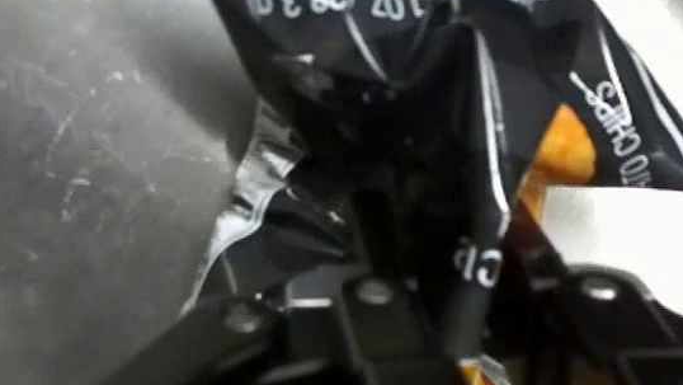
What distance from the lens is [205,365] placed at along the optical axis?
110mm

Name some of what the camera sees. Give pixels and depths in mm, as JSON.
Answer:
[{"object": "black chip packet", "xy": [338, 28], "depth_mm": 150}]

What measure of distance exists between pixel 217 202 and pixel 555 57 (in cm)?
9.0

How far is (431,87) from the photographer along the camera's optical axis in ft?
0.498

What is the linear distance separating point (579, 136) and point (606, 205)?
0.241ft

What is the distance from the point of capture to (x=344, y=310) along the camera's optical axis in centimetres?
12.3

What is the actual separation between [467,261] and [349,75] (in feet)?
0.115

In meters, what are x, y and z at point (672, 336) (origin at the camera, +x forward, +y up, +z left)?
(0.120, -0.018, -0.041)

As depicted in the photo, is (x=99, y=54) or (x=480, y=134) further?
(x=99, y=54)

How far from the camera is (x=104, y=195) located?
21.0cm

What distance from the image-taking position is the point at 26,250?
0.682 feet

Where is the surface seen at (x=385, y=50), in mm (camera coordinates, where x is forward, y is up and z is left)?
(150, 23, -7)

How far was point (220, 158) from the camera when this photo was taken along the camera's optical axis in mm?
214

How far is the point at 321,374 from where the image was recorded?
0.390ft

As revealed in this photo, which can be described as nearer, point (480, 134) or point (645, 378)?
point (645, 378)

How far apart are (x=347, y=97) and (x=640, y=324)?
5.9 centimetres

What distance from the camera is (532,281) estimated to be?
0.139 metres
